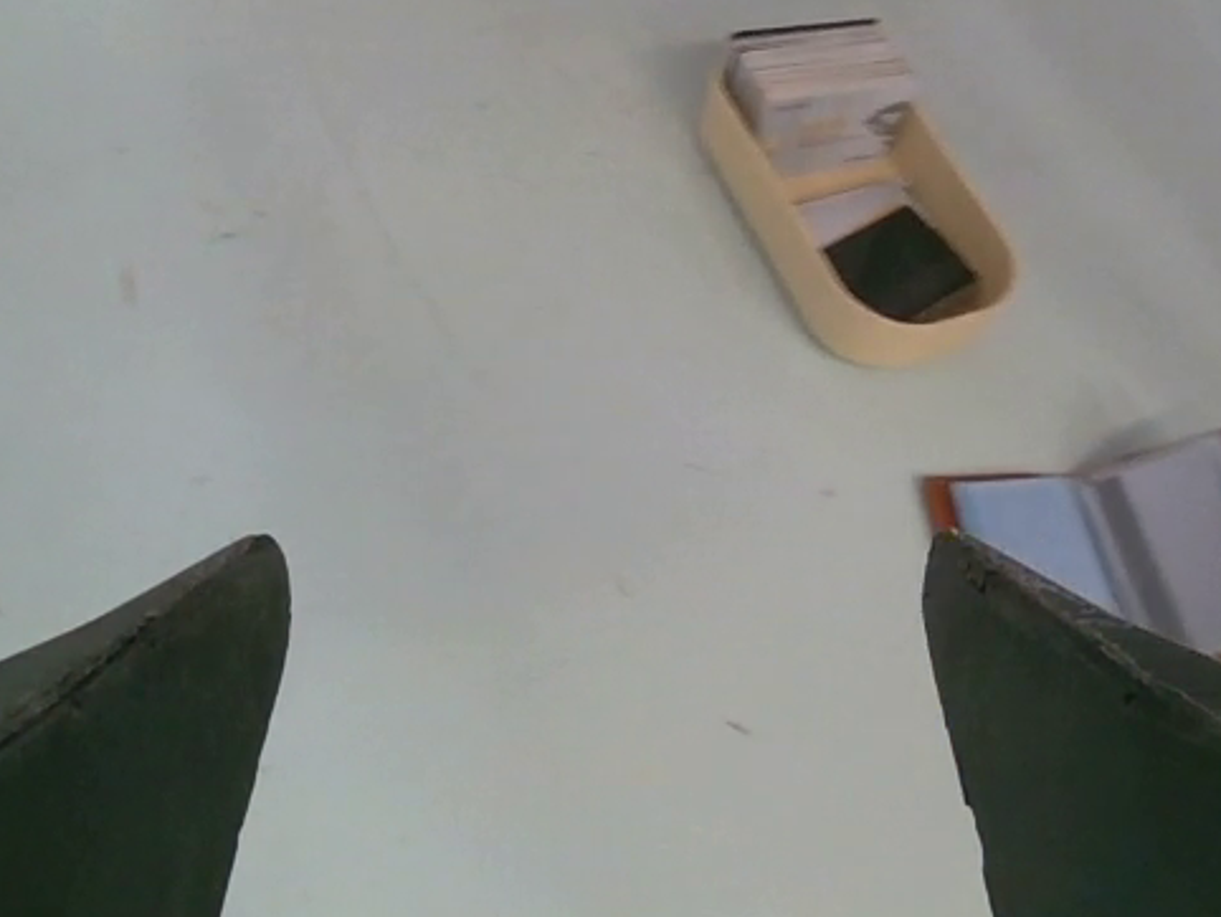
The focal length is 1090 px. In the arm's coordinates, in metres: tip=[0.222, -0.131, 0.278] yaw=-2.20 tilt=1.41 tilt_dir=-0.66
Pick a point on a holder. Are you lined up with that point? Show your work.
Holder: pixel (1146, 548)
Where the gripper would land if it went straight down: (468, 857)
Offset right in the image ≈ 0.286 m
Offset up in the image ≈ 0.132 m
Image right, in the arm's axes = (cos(yaw), sin(yaw)) = (cos(-2.20), sin(-2.20)) = (-0.589, -0.808)
Image up, in the arm's axes = (-sin(yaw), cos(yaw)) = (0.808, -0.589)
Move = offset right * image right + offset up * image up = 0.286 * (-0.589, -0.808) + 0.132 * (0.808, -0.589) = (-0.062, -0.309) m
New position = tip + move = (0.222, -0.131) + (-0.062, -0.309) = (0.160, -0.440) m
Length of the move = sqrt((-0.062)^2 + (-0.309)^2) = 0.315 m
Lined up (within 0.02 m)? 0.315 >= 0.02, so no
